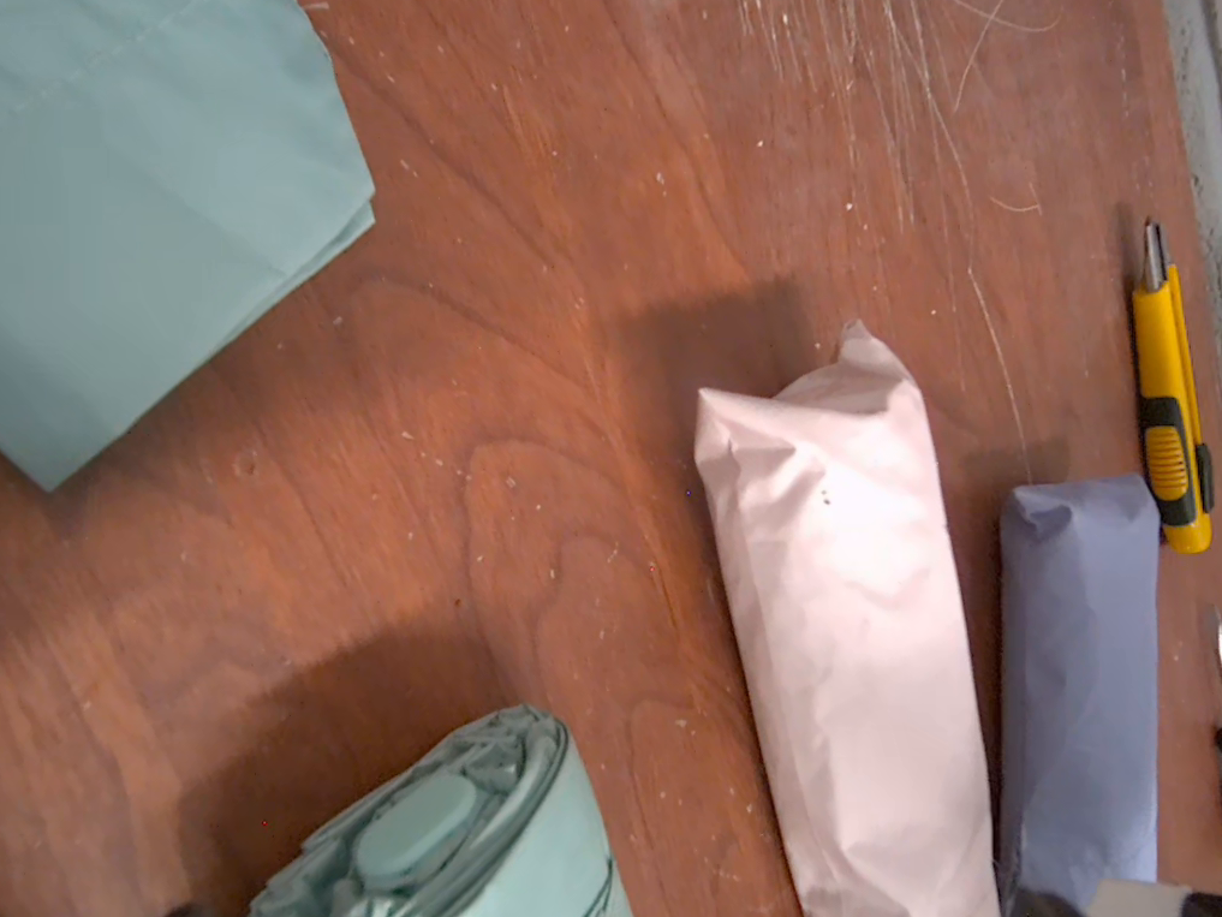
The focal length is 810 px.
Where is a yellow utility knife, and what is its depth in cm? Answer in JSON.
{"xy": [1164, 358], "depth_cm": 38.8}
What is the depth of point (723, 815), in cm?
22.1
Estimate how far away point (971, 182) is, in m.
0.309
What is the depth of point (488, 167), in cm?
18.2
